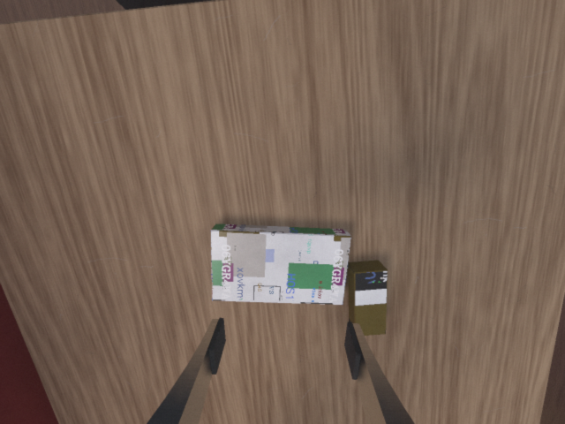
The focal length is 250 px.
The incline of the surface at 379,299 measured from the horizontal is 0 deg.
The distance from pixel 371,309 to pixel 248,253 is 14 cm.
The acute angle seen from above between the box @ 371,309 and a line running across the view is 86 deg.
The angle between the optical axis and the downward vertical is 14 deg.
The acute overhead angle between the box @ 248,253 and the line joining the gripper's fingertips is 2 deg.
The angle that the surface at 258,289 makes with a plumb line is 90 deg.
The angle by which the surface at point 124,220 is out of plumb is 90 deg.
